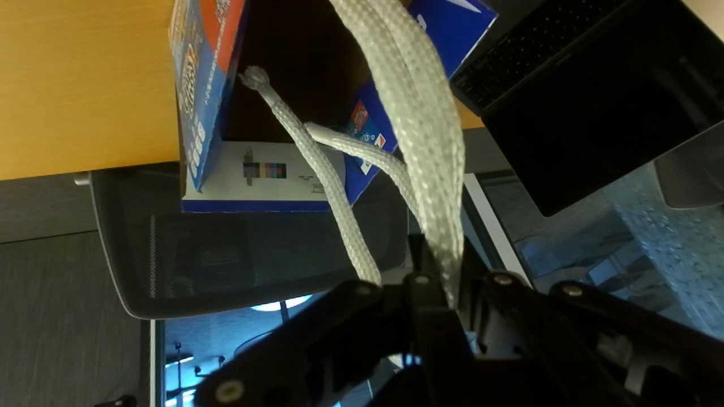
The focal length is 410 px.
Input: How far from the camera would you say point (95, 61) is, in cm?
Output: Looks like 47.5 centimetres.
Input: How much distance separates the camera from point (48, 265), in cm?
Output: The camera is 218.9 centimetres from point (48, 265).
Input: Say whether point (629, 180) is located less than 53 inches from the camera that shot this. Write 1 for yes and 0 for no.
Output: 0
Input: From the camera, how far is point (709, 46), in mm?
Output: 537 millimetres from the camera.
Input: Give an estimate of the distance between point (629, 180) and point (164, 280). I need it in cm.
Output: I'd say 350.9 centimetres.
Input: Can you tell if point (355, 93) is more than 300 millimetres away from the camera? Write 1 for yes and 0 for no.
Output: 1
